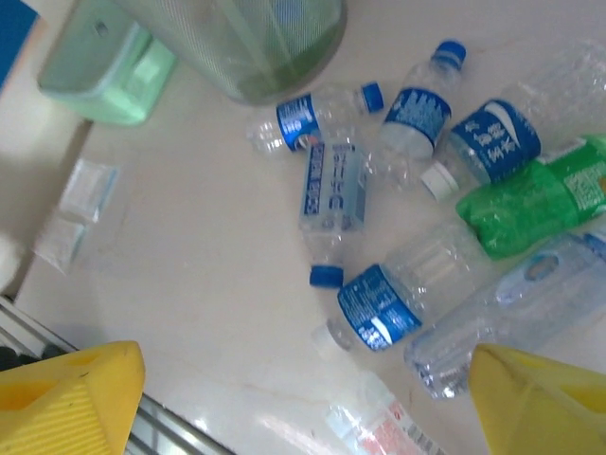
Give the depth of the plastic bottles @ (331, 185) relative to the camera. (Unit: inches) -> 13.9 inches
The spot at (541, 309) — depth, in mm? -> 257 millimetres
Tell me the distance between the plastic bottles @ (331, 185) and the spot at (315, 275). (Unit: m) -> 0.086 metres
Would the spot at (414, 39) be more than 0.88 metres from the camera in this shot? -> no
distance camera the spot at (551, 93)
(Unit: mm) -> 284 millimetres
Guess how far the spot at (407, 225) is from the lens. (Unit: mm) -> 364 millimetres
